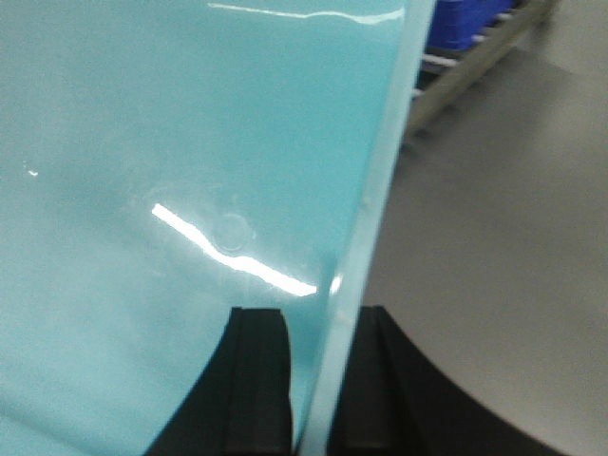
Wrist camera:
Straight-line distance, the leaning wall near [381, 191] to pixel [256, 281]?
a. 3.5cm
b. 32.2cm
c. 7.3cm
d. 15.3cm
Answer: c
Which one is more in the foreground, pixel [256, 281] or the leaning wall near [381, 191]?
a. the leaning wall near [381, 191]
b. pixel [256, 281]
Answer: a
Where along the depth axis is pixel [386, 329], counting from the camera?
a. 3.0cm
b. 17.0cm
c. 5.3cm
d. 9.5cm
Answer: d
Pick the nearer of pixel [179, 429] and pixel [370, 109].
a. pixel [179, 429]
b. pixel [370, 109]
Answer: a
Tell me how far it is between pixel [179, 429] and pixel [386, 329].
a. 4.4cm
b. 2.7cm
c. 7.3cm
Answer: a
Find the real distance, not the image one, between pixel [356, 425] and pixel [178, 365].
a. 26.4cm
b. 11.6cm
c. 7.7cm
d. 17.5cm
Answer: b
Estimate the real-world distance between pixel [370, 109] and pixel [124, 438].
a. 9.3cm
b. 15.6cm
Answer: b
